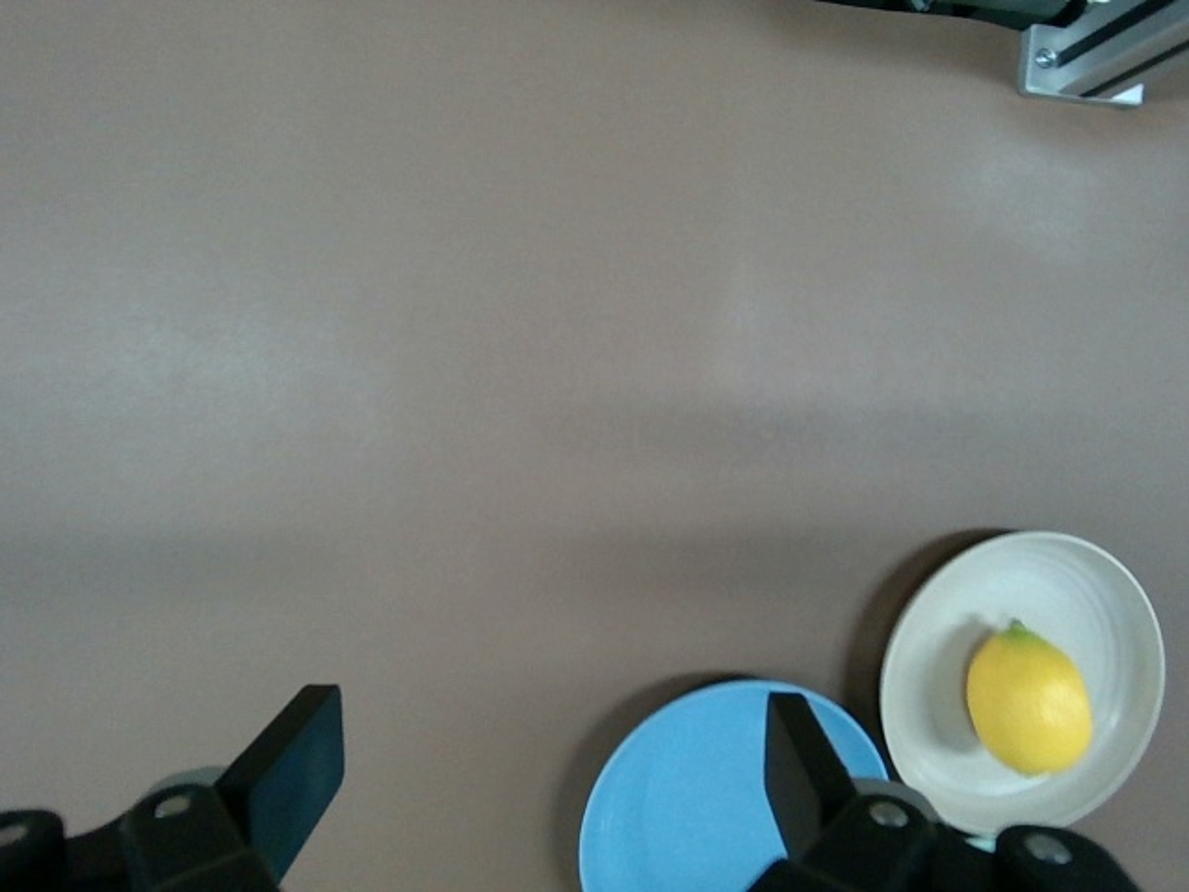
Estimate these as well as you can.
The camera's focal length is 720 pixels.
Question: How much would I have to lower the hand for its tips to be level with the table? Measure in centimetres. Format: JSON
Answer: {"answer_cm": 26.1}

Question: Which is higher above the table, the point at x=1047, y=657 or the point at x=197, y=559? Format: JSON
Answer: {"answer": "point at x=1047, y=657"}

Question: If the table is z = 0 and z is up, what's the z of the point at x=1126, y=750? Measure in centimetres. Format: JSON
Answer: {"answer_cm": 1.9}

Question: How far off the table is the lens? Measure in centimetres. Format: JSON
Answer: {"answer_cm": 42.0}

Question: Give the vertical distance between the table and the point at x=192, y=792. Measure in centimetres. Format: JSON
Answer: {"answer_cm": 30.3}

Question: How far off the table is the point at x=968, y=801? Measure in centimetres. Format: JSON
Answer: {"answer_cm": 2.0}

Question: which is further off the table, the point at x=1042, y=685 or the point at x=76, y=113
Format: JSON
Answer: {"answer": "point at x=1042, y=685"}

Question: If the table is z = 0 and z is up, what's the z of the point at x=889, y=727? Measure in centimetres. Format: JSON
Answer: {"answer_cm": 2.2}

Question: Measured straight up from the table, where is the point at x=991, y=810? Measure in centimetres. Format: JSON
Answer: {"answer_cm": 2.1}

